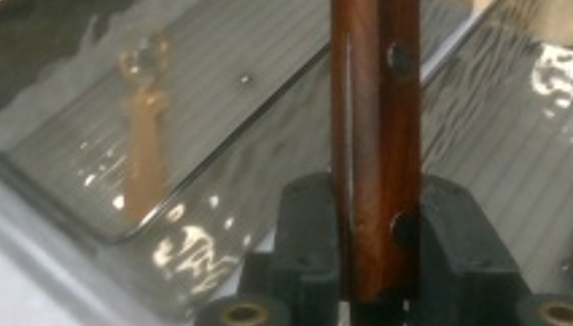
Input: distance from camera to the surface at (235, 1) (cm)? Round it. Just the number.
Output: 38
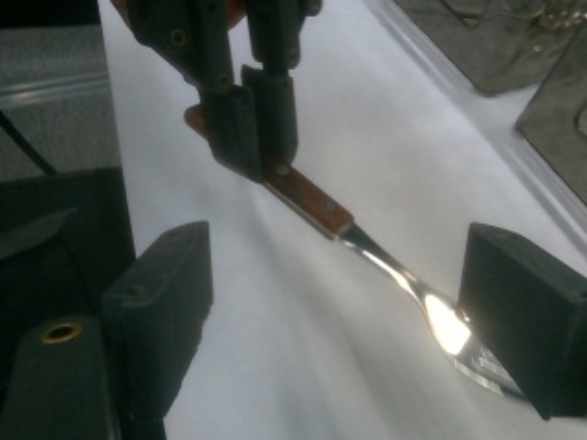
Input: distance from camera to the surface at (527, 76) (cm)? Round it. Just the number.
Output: 28
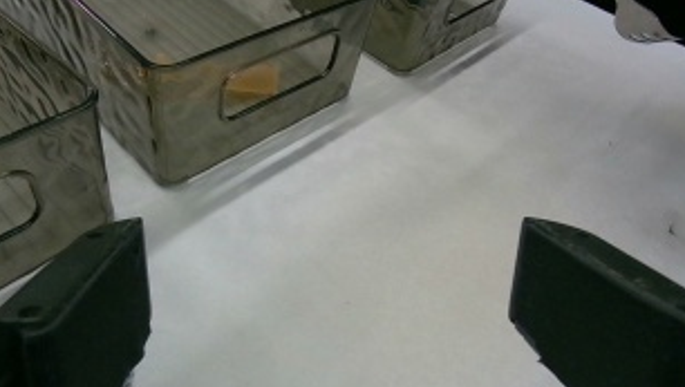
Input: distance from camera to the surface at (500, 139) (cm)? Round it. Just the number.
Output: 34
